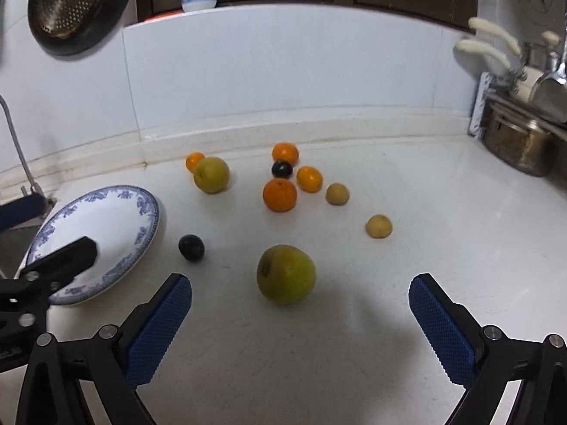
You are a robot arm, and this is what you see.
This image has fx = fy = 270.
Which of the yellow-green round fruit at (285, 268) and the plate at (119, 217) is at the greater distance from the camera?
It's the plate.
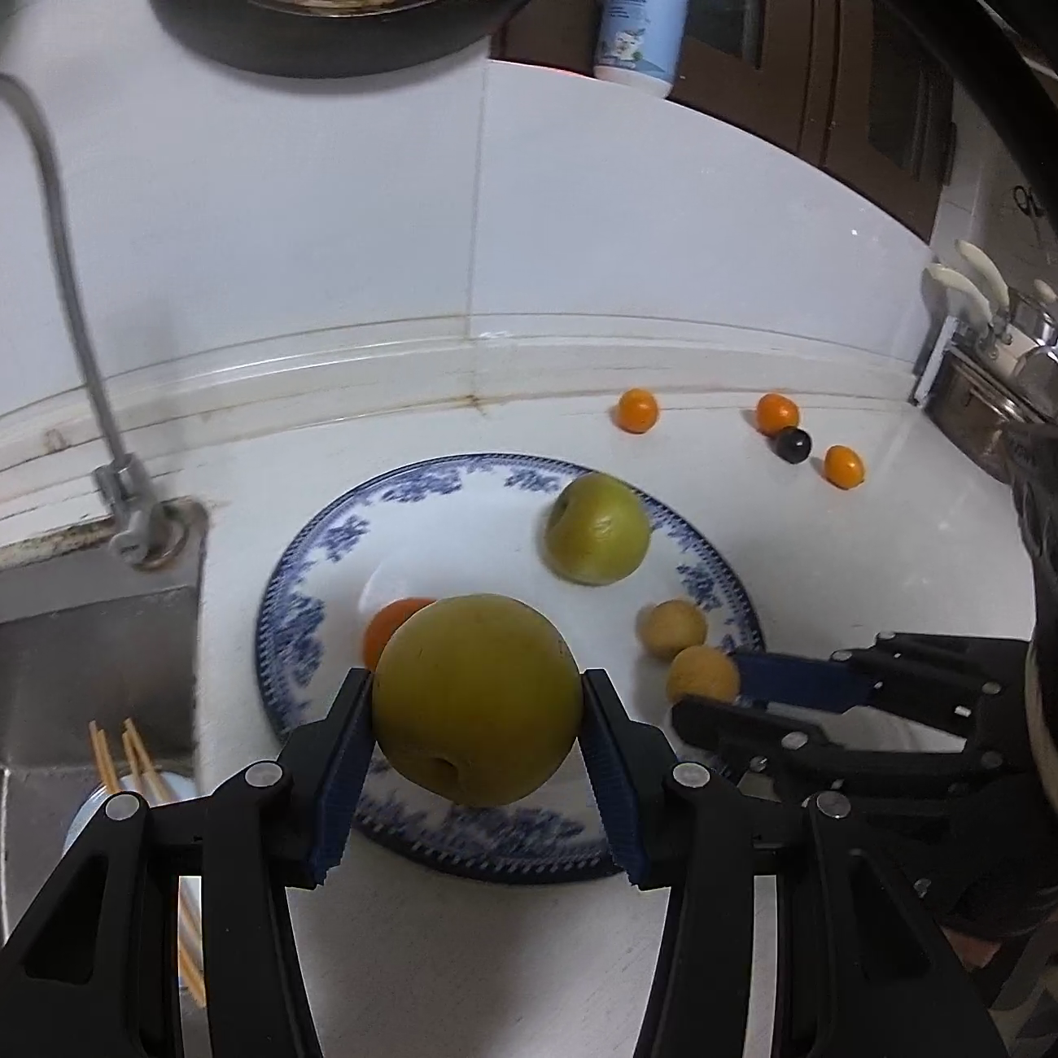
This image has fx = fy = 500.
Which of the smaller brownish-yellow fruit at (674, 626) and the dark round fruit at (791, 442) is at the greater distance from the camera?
It's the dark round fruit.
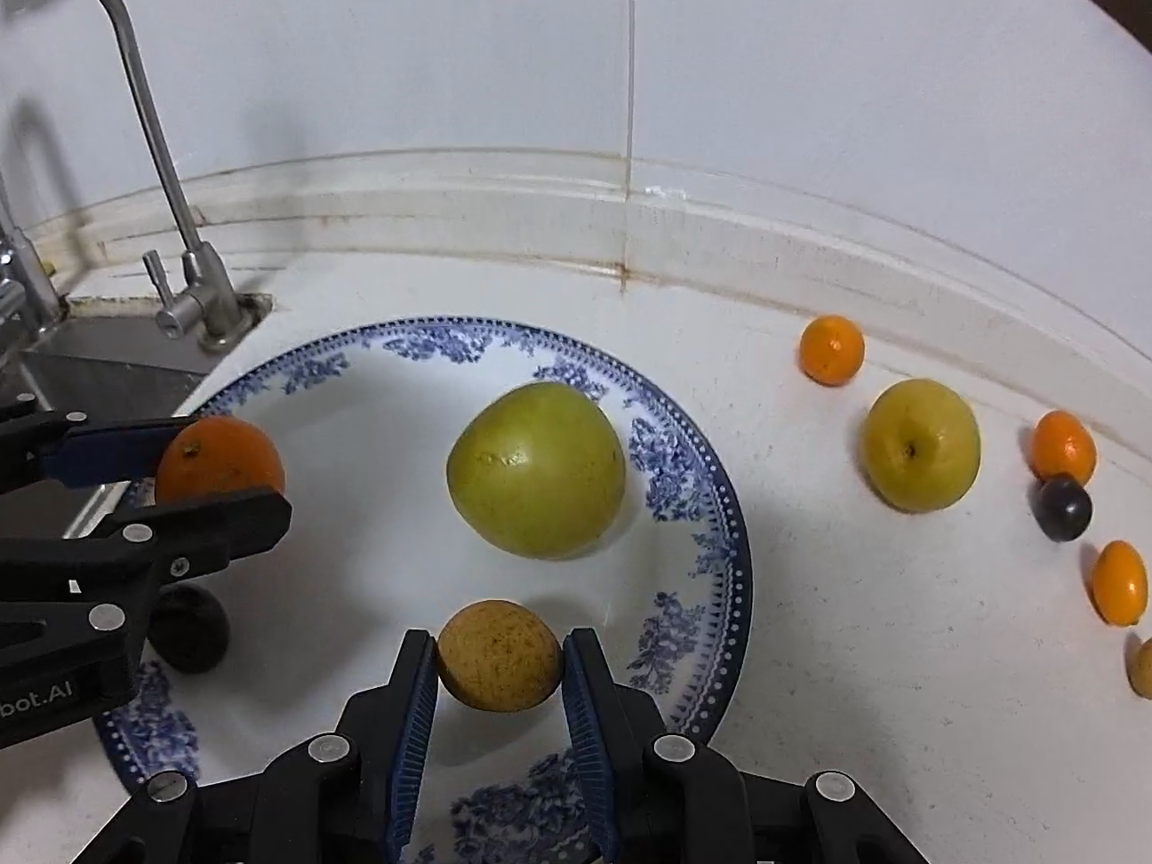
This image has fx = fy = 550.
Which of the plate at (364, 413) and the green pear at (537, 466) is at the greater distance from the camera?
It's the plate.
